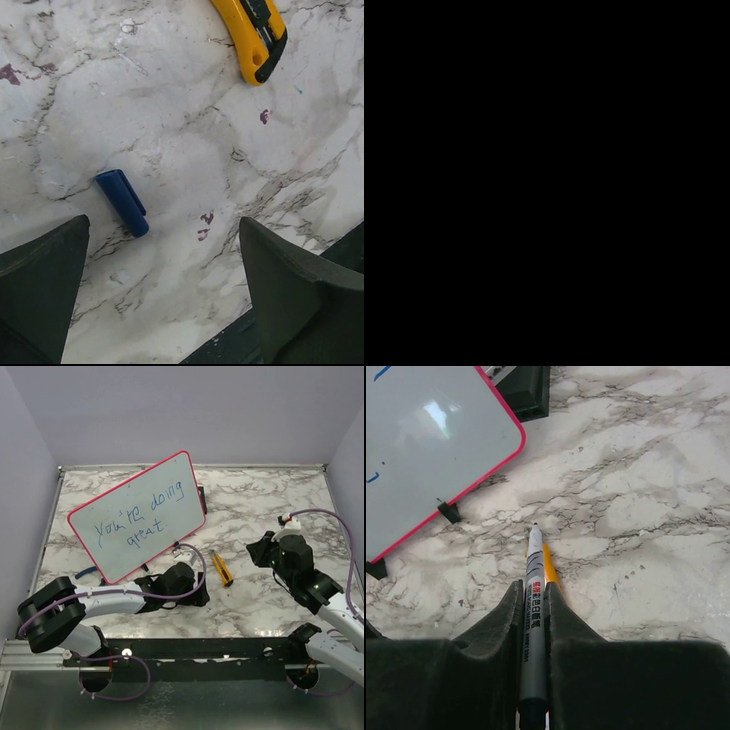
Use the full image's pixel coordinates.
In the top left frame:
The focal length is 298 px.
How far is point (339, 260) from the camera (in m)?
0.281
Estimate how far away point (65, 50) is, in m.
0.139
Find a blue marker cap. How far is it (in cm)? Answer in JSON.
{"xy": [123, 202], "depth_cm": 16.0}
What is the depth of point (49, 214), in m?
0.150
